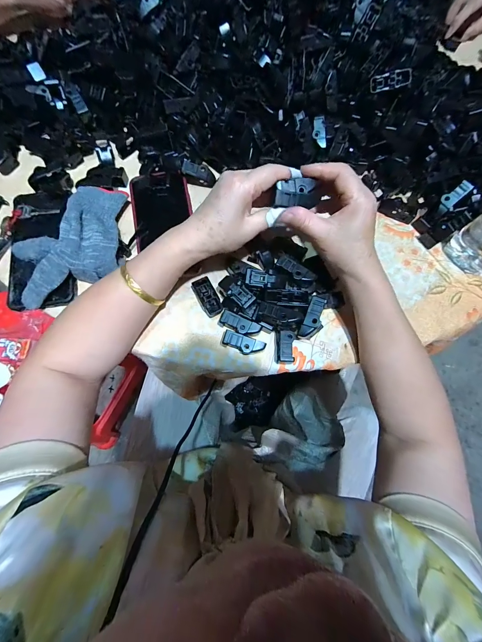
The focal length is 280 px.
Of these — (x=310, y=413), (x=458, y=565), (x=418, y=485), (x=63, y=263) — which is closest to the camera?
(x=458, y=565)

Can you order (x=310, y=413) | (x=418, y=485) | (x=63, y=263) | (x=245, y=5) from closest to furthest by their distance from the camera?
(x=418, y=485), (x=63, y=263), (x=245, y=5), (x=310, y=413)

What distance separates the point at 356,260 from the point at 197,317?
0.188 m

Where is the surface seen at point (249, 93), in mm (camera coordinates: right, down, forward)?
(11, -302, 367)

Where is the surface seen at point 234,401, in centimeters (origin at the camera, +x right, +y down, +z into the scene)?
(-2.0, 25.4, 88.9)

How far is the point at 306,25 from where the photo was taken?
35.2 cm

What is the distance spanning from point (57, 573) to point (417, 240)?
493 mm

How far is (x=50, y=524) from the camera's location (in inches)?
7.28

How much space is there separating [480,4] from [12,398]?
2.912ft

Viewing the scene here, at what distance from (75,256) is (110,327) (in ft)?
0.358

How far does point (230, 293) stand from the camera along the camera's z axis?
0.321 metres

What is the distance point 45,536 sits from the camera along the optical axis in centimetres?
17.7

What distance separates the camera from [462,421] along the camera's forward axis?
113.7 centimetres

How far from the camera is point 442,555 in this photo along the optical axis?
21.5 centimetres

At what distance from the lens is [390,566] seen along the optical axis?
0.214 m

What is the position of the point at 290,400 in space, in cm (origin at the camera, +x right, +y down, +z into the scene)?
(12.4, 19.7, 69.6)

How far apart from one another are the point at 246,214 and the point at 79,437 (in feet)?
0.854

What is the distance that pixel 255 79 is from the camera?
36.5 centimetres

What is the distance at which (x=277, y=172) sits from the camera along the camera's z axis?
0.264 meters

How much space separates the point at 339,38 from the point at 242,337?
1.359 feet

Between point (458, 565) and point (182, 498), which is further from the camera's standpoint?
point (182, 498)

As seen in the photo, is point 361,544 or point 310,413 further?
point 310,413

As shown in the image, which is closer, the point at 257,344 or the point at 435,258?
the point at 257,344
